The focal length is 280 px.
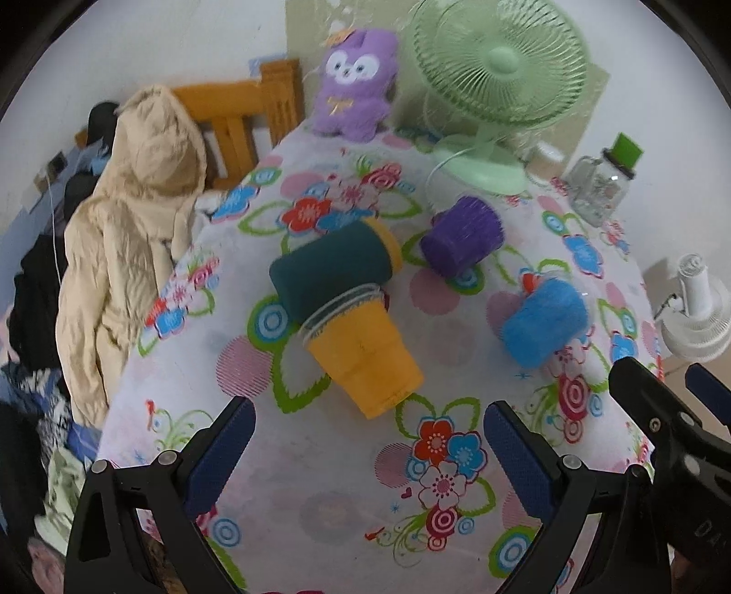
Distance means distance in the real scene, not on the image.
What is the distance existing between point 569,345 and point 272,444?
1.045 feet

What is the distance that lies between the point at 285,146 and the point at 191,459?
19.26 inches

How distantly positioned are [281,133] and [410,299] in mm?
472

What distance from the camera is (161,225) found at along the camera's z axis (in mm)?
413

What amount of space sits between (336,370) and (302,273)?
8.5 centimetres

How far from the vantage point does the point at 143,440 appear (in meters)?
0.19

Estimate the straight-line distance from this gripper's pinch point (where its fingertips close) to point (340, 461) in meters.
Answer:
0.11

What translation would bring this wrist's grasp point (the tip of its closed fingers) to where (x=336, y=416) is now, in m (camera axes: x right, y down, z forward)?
(-0.026, 0.045, 0.088)

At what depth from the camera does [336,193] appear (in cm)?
34.5

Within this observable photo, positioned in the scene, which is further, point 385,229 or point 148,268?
point 148,268

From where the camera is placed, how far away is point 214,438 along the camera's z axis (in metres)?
0.08

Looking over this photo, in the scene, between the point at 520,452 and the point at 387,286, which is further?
the point at 387,286

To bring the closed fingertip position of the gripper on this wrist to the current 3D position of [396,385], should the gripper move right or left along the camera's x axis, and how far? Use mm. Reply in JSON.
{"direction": "right", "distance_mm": 20}

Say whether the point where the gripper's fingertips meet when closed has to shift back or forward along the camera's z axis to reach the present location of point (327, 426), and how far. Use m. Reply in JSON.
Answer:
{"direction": "forward", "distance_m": 0.084}

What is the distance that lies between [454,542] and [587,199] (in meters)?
0.53

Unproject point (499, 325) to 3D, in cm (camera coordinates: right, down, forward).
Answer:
(13.4, 0.7, 26.5)

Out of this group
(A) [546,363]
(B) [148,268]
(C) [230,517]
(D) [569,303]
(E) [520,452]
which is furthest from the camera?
(B) [148,268]

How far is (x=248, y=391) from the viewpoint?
8.77 inches

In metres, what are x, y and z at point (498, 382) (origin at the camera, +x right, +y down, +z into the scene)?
(0.121, 0.060, 0.237)

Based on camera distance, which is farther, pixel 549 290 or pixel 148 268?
pixel 148 268

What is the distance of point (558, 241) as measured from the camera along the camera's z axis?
336 millimetres

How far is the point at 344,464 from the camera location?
0.20 m

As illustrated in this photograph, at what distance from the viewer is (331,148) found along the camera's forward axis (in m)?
0.40

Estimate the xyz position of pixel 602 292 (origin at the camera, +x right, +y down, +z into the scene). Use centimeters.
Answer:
(33.9, -3.8, 29.9)

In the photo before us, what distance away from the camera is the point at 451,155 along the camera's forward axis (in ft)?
1.26

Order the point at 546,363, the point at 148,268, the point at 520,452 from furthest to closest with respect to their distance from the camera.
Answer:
the point at 148,268 → the point at 546,363 → the point at 520,452

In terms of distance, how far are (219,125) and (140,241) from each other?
0.34 m
